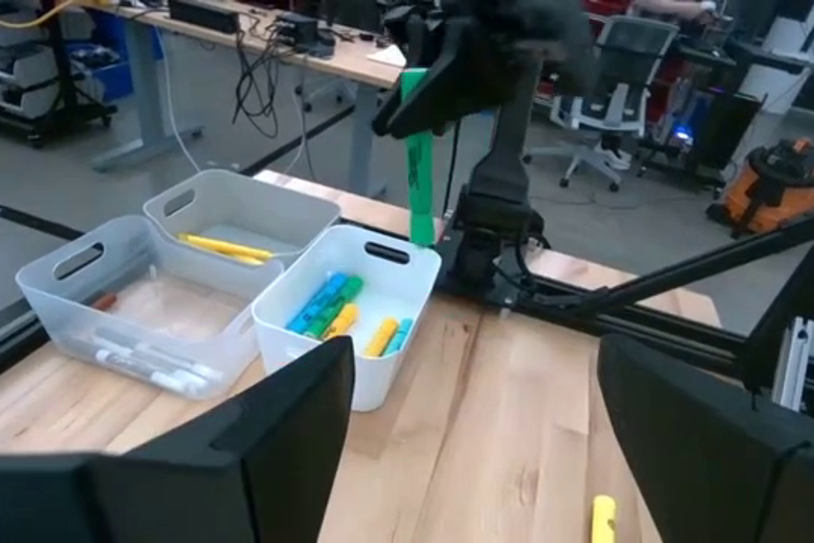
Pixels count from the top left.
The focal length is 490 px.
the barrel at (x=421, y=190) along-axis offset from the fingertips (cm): 20.9
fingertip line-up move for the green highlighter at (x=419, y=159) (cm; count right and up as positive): -2.1, +2.0
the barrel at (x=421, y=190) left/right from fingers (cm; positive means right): -2.0
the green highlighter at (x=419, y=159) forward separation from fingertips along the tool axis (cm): 21.3
